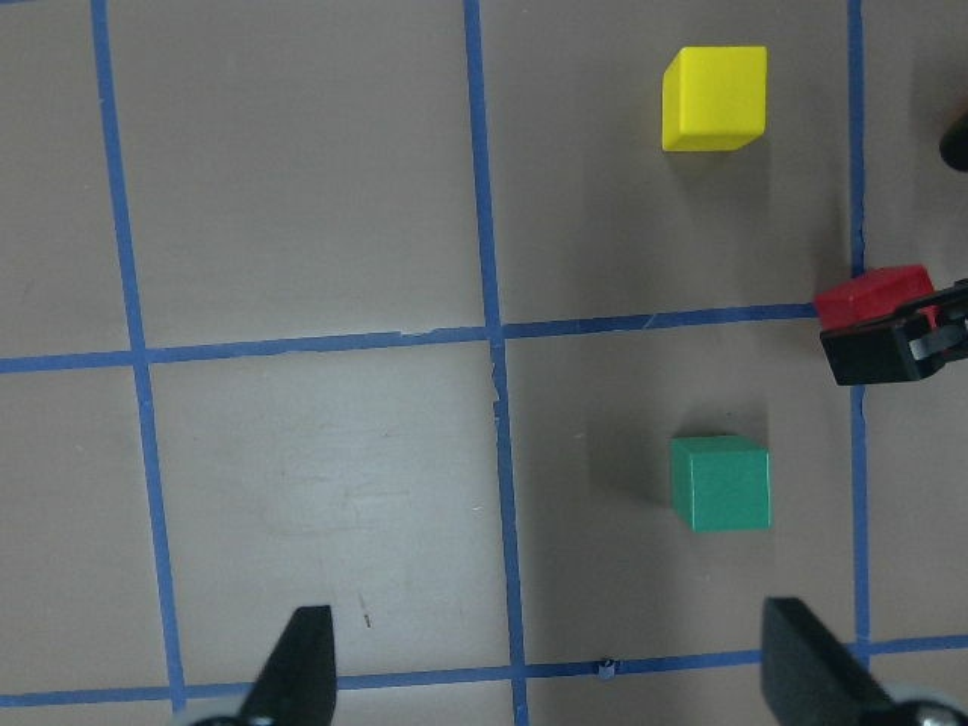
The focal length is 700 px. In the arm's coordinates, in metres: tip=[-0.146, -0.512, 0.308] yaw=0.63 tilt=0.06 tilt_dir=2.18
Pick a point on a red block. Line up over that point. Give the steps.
Red block: pixel (871, 295)
Spot straight below the gripper: (510, 426)
Offset right in the picture ≈ 0.214 m
Offset up in the picture ≈ 0.079 m
Picture right, in the arm's axes = (cos(yaw), sin(yaw)) = (cos(0.63), sin(0.63)) = (0.808, 0.589)
Picture up, in the arm's axes = (-sin(yaw), cos(yaw)) = (-0.589, 0.808)
Move = offset right · picture right + offset up · picture up = 0.214 · (0.808, 0.589) + 0.079 · (-0.589, 0.808) = (0.126, 0.190) m
Target = tip + move = (-0.146, -0.512) + (0.126, 0.190) = (-0.020, -0.322) m
Length of the move = √(0.126² + 0.190²) = 0.228 m
Lined up before the move (within 0.02 m)? 0.228 ≥ 0.02, so no
